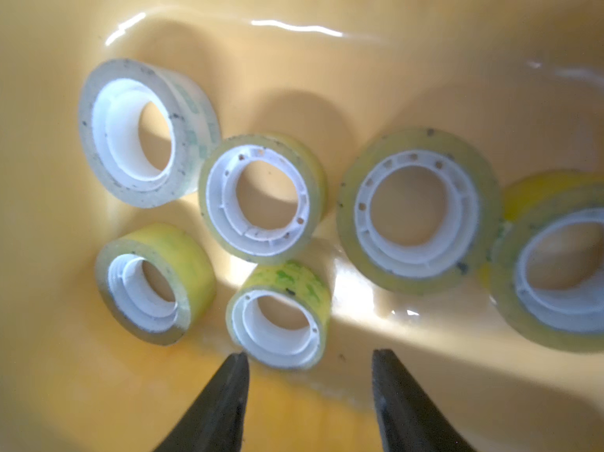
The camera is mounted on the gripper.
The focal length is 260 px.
How close are the fingertips to the end tape roll at (253,243), distance-wise in metres? Round it. 0.05 m.
